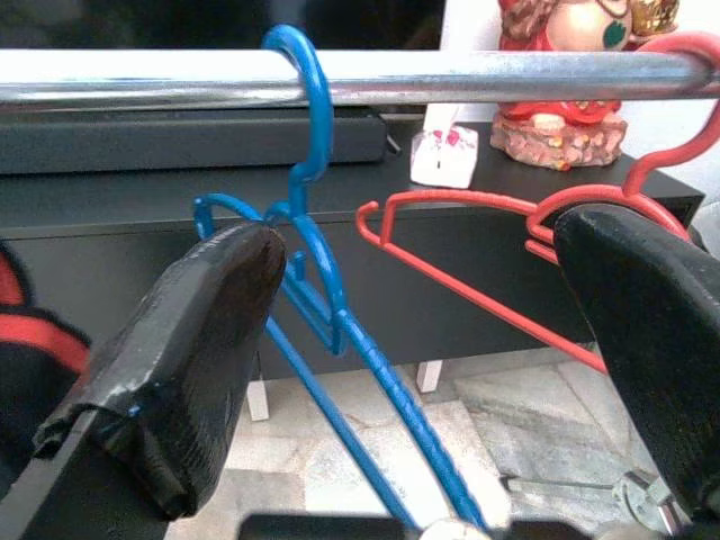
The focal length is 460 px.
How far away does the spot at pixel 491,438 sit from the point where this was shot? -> 1.005 metres.
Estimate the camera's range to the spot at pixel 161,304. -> 0.065 metres.
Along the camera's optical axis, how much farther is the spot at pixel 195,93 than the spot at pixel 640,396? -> 0.068 metres.
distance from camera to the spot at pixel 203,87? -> 0.145 metres.
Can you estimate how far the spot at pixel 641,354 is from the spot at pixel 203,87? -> 0.140 metres.
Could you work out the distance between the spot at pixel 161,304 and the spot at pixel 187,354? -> 0.010 metres.
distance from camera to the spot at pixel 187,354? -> 0.060 metres.
